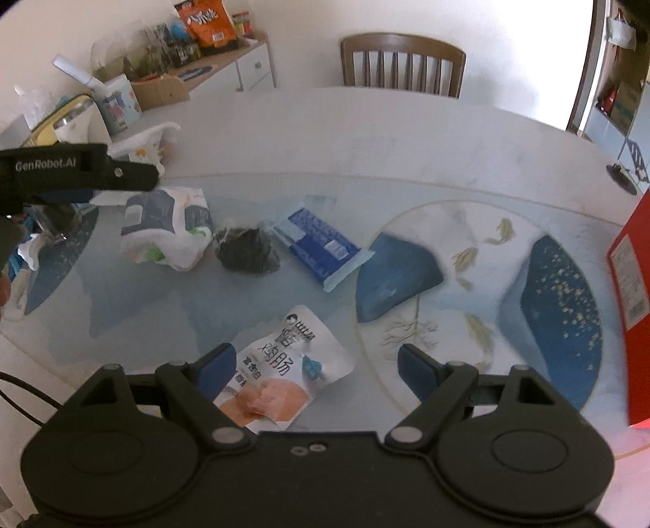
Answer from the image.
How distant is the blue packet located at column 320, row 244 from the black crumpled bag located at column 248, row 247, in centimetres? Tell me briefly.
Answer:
About 6.0 cm apart.
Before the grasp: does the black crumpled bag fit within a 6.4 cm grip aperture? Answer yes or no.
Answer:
yes
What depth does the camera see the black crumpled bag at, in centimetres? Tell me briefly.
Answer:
I'd estimate 23.9 cm.
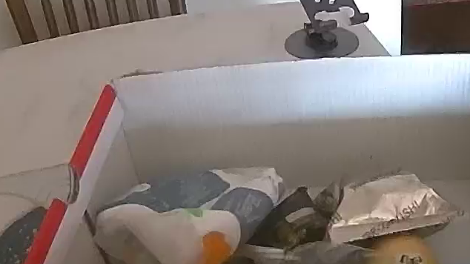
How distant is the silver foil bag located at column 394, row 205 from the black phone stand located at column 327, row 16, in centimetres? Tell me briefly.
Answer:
About 28.9 cm apart.
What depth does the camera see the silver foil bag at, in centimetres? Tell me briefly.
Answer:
I'd estimate 33.2 cm.
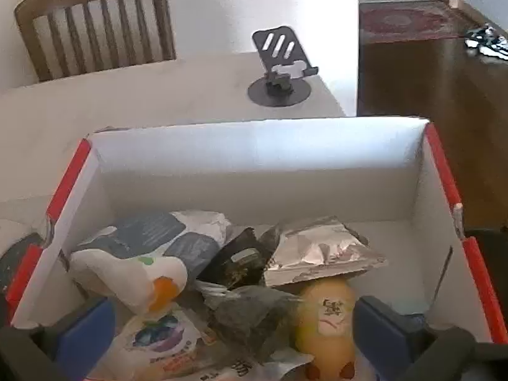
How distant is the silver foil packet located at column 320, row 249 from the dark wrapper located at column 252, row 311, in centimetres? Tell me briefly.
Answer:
About 7.1 cm apart.
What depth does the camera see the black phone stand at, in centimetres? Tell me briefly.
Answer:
I'd estimate 53.5 cm.
